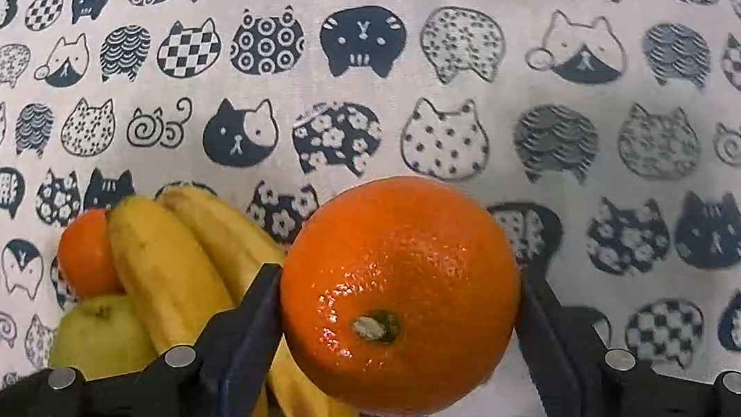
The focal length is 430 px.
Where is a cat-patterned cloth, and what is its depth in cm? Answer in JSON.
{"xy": [615, 67], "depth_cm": 18.1}
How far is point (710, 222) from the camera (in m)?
0.157
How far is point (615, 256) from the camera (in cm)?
16.5
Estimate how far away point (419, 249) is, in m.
0.090
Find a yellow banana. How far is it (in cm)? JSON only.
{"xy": [233, 242], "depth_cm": 15.2}
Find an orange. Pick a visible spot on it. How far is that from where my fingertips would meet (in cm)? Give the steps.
Where the fingertips would meet: pixel (401, 286), depth ≈ 12.9 cm
Orange: pixel (399, 280), depth ≈ 8.7 cm
Ahead = object depth - fingertip depth = 8.7 - 12.9 = -4.2 cm
Right of the fingertips ≈ -0.1 cm
Down from the fingertips ≈ -1.3 cm
Straight-line distance = √(ahead² + right² + down²) = √((-4.2)² + (-0.1)² + (-1.3)²) = 4.4 cm
